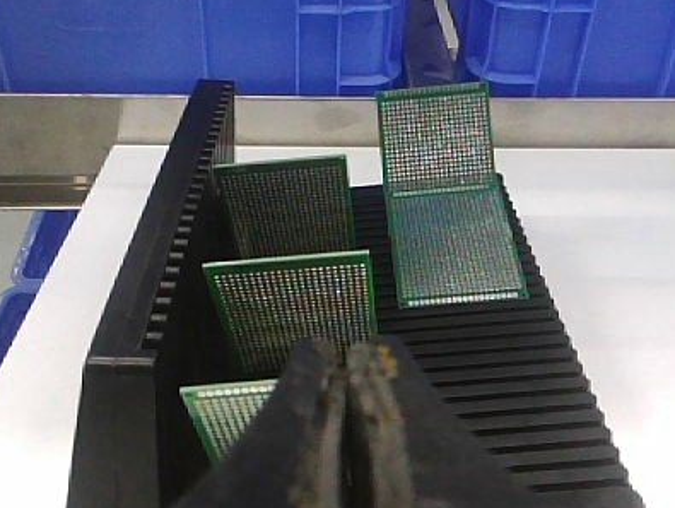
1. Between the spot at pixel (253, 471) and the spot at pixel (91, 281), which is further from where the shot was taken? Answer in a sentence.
Comparing the spot at pixel (253, 471) and the spot at pixel (91, 281), the more distant object is the spot at pixel (91, 281).
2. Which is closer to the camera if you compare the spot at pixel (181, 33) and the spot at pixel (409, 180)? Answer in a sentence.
Comparing how far the spot at pixel (181, 33) and the spot at pixel (409, 180) are from the camera, the nearer is the spot at pixel (409, 180).
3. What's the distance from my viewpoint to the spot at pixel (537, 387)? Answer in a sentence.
Looking through the camera, the spot at pixel (537, 387) is about 33.2 cm away.
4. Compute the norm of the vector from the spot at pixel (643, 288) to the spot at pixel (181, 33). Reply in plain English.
Straight-line distance, the spot at pixel (643, 288) to the spot at pixel (181, 33): 33.8 cm.
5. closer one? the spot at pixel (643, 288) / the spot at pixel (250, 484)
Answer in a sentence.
Of the spot at pixel (643, 288) and the spot at pixel (250, 484), the lower depth value goes to the spot at pixel (250, 484).
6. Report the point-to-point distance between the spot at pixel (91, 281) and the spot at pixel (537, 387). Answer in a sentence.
The vector from the spot at pixel (91, 281) to the spot at pixel (537, 387) has a length of 24.3 cm.
